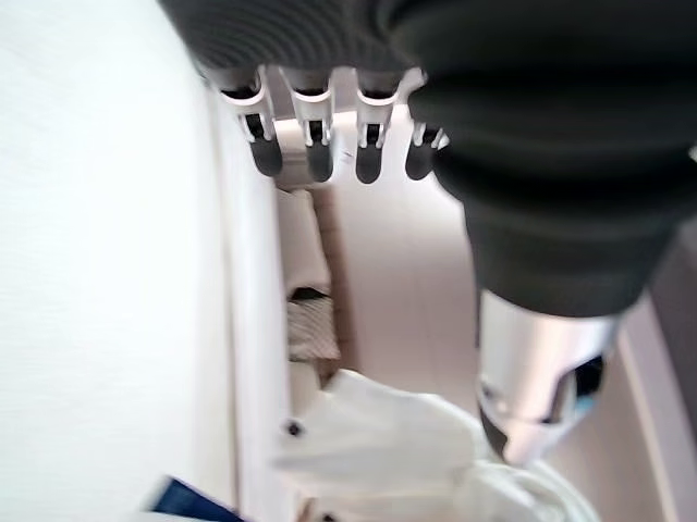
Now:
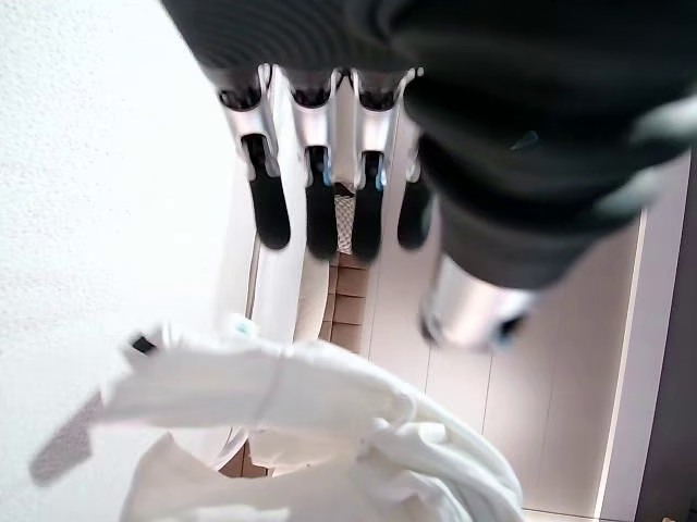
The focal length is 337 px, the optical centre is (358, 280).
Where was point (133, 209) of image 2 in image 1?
[91, 393]
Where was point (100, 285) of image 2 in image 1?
[61, 496]
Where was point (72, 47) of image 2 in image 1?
[11, 252]
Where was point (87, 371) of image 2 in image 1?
out of view
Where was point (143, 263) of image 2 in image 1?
[109, 451]
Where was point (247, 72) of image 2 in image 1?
on the gripper
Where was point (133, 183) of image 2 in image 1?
[89, 365]
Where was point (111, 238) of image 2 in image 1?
[69, 435]
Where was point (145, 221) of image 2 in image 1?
[106, 401]
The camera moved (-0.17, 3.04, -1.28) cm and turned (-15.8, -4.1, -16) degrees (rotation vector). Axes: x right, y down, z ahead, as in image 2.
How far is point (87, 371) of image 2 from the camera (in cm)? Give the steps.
In image 1: out of view, so can't triangulate
Estimated depth ≈ 48.4 cm
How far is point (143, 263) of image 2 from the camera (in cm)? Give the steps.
In image 1: (109, 451)
Lens distortion: small
With the camera's turn undone = (109, 451) rotated by (15.8, 4.1, 16) degrees = (138, 281)
Shift in y = 281 − 263 = 18 px
Pixels from centre = 281 − 280 = 1 px
Depth = (focal length × move down − pixels from centre × move ahead) / shift = (337 × 3.04 − 1 × (-1.28)) / 18 = (1024.48 − (-1.28)) / 18 = 1025.76 / 18 = 57.0 cm
